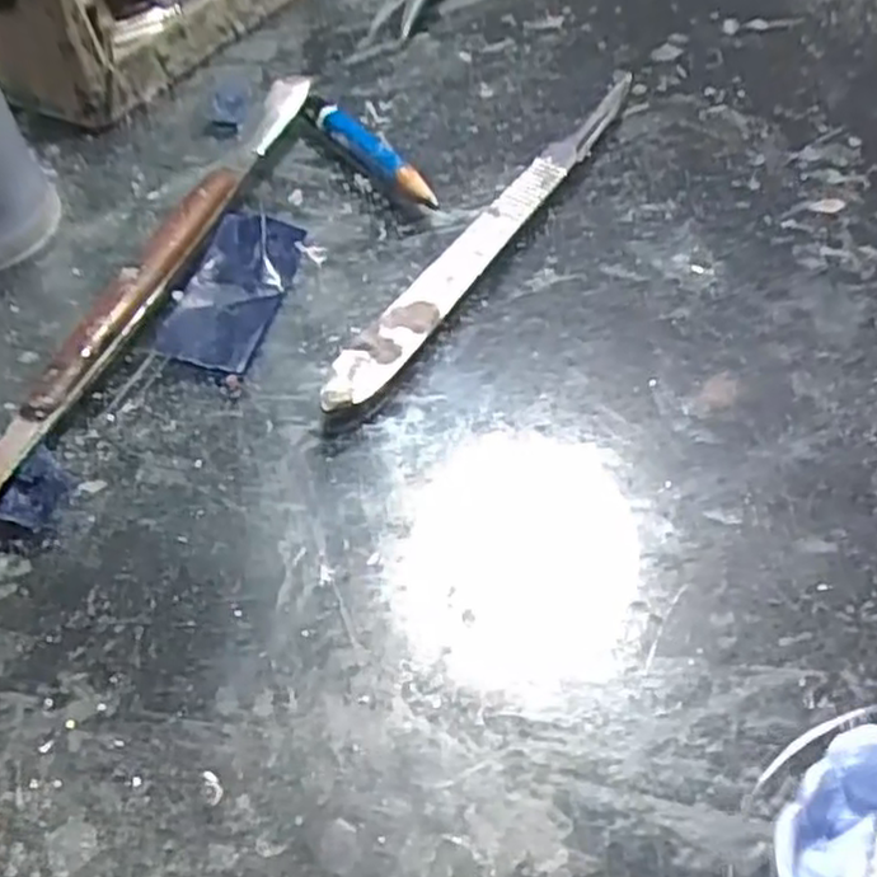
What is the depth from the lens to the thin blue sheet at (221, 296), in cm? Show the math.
Edge pixels: (274, 218), (194, 367)
True size parallel to the image plane ~ 3.9 cm
Apparent size = sqrt((274 - 194)**2 + (367 - 218)**2) = 169 px
Focal length ~ 890 px
Depth = focal length * true size / apparent size = 890 * 3.9 / 169 = 20.5 cm
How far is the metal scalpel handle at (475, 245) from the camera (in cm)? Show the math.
Edge pixels: (626, 72), (328, 419)
True size parallel to the image plane ~ 10.8 cm
Apparent size = sqrt((626 - 328)**2 + (419 - 72)**2) = 457 px
Depth = focal length * true size / apparent size = 890 * 10.8 / 457 = 21.0 cm
